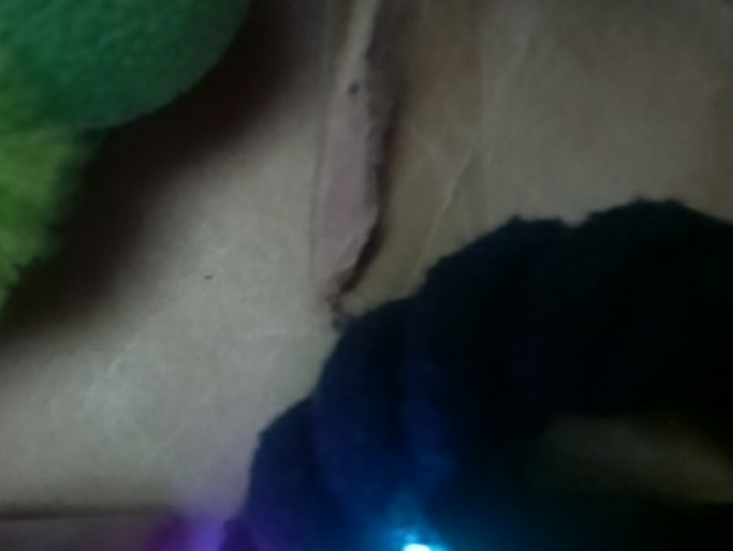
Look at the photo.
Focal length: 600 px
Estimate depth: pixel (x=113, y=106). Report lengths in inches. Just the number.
1.8
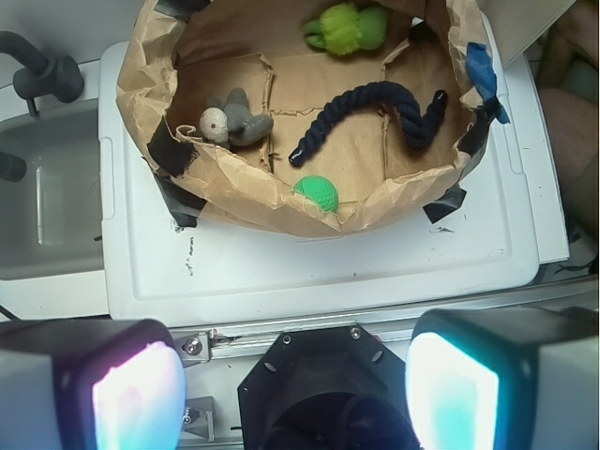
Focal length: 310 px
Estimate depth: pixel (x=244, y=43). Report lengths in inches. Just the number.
11.8
